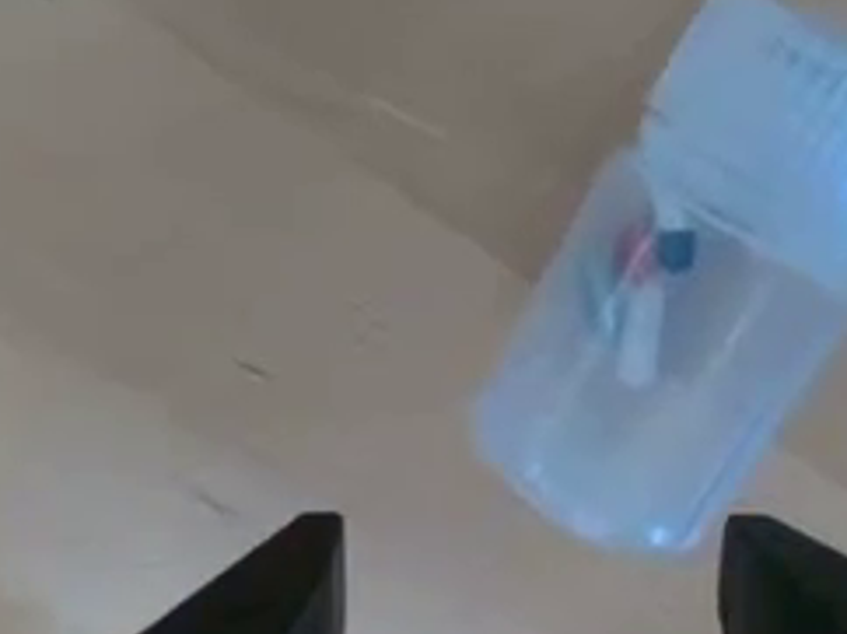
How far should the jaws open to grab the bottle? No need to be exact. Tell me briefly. roughly 4cm
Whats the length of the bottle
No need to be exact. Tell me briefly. 8cm, roughly.
